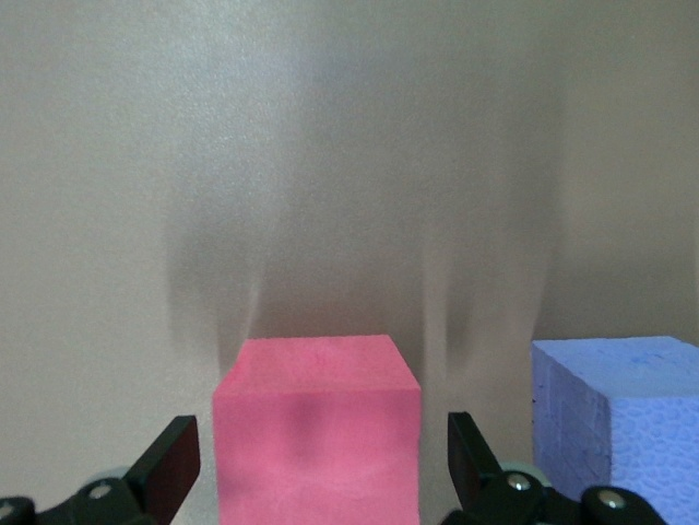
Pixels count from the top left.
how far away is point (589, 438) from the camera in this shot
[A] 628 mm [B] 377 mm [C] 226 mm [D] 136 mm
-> D
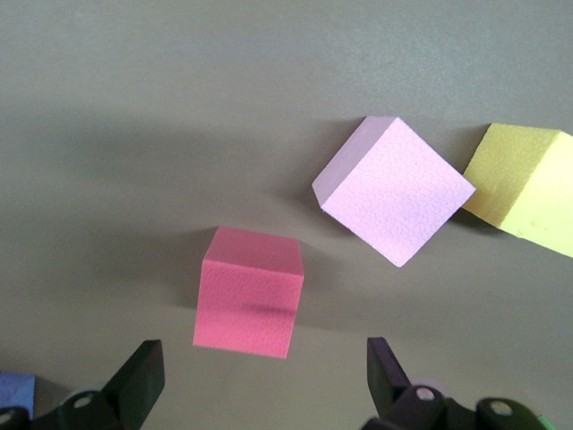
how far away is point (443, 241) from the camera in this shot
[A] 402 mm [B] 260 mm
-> B
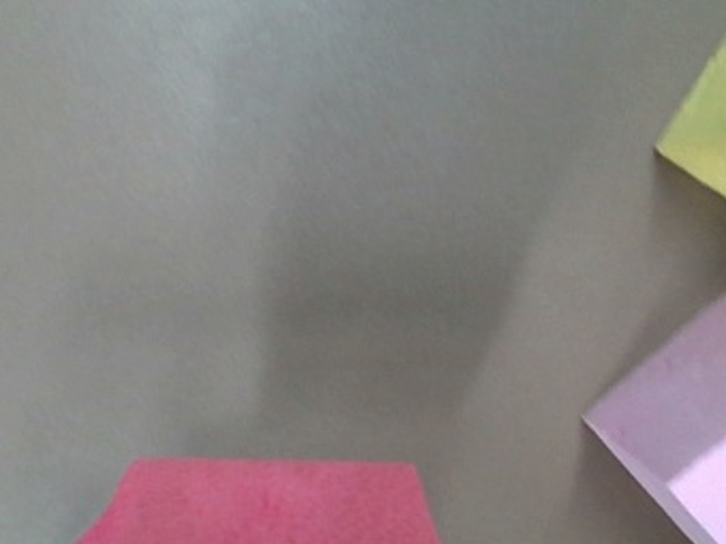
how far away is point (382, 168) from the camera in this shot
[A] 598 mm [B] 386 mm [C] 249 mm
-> C
